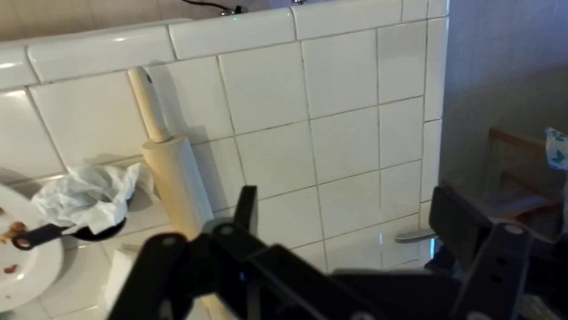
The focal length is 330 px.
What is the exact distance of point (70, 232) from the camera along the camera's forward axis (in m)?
0.370

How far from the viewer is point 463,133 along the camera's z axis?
5.764 ft

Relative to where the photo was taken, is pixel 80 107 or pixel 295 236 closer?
pixel 80 107

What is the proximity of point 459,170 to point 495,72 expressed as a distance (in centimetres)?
54.4

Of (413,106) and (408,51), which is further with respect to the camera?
(413,106)

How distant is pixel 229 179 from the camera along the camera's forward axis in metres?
0.484

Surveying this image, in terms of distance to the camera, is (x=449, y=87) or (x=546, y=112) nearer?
(x=449, y=87)

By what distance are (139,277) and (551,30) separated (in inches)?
86.71

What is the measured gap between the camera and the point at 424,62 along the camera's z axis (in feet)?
1.603

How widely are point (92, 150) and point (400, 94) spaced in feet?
1.450

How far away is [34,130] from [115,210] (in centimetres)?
15.0

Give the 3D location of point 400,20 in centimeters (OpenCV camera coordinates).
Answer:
(16.1, -19.7, 45.6)

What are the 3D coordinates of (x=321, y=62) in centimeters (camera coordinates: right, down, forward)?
(5.0, -13.6, 45.1)

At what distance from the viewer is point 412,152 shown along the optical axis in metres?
0.548

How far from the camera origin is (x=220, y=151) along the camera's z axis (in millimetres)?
464

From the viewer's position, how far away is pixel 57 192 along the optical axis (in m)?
0.369

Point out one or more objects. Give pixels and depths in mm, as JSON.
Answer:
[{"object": "desk", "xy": [346, 146], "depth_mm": 511}]

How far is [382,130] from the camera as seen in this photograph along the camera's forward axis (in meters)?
0.517
